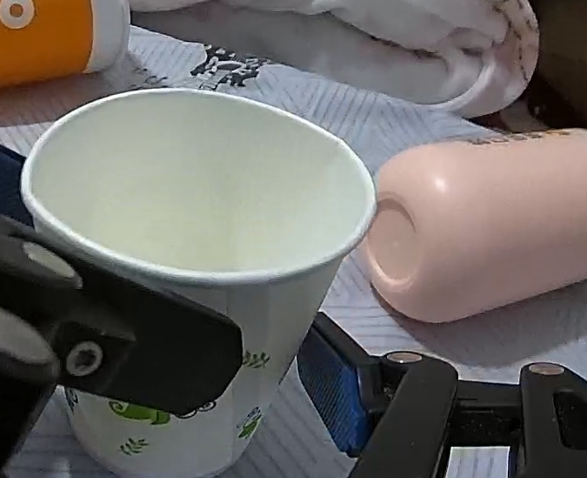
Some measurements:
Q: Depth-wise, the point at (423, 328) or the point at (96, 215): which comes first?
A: the point at (96, 215)
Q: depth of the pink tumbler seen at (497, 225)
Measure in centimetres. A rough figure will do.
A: 20 cm
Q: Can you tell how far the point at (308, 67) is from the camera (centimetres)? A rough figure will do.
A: 36 cm
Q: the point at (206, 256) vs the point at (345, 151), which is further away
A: the point at (206, 256)
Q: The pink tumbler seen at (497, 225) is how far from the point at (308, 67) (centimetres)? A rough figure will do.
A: 20 cm
